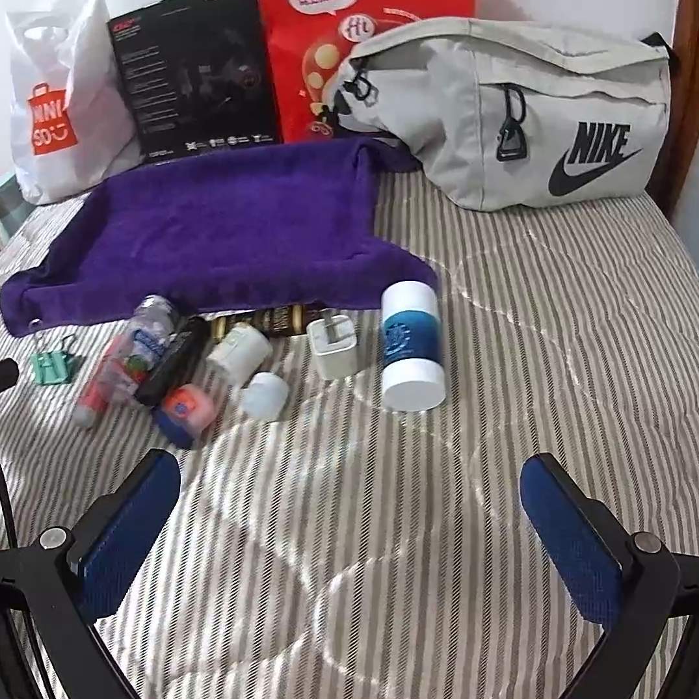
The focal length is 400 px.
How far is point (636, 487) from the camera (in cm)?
18.5
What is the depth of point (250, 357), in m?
0.245
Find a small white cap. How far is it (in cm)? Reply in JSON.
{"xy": [413, 384], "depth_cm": 21.2}
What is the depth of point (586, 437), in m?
0.210
